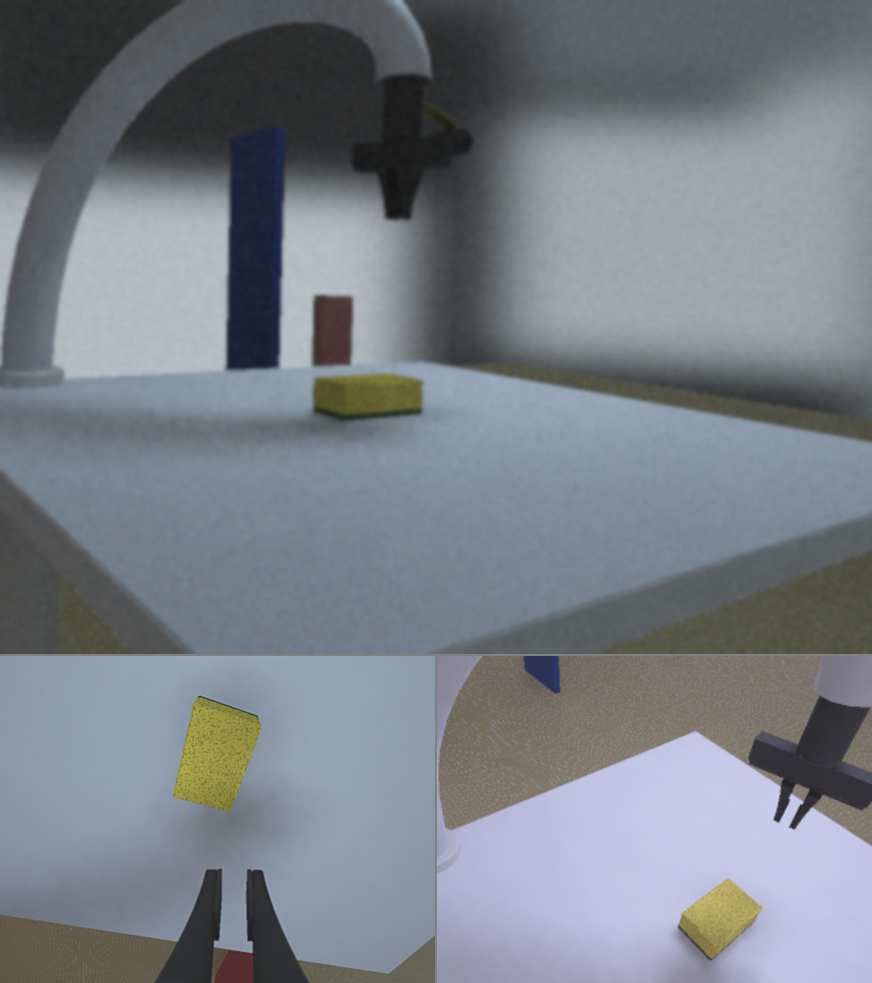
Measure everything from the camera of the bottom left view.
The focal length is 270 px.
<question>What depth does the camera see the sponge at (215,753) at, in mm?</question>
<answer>About 285 millimeters.</answer>
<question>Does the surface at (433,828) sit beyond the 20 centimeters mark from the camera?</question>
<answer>yep</answer>
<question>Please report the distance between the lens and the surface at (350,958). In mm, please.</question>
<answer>It's about 573 millimeters away.</answer>
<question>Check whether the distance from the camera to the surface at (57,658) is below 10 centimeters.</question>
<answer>nope</answer>
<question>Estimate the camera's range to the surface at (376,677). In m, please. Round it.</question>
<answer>Roughly 0.27 meters.</answer>
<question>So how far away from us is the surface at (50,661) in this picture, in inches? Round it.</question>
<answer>It's 11 inches away.</answer>
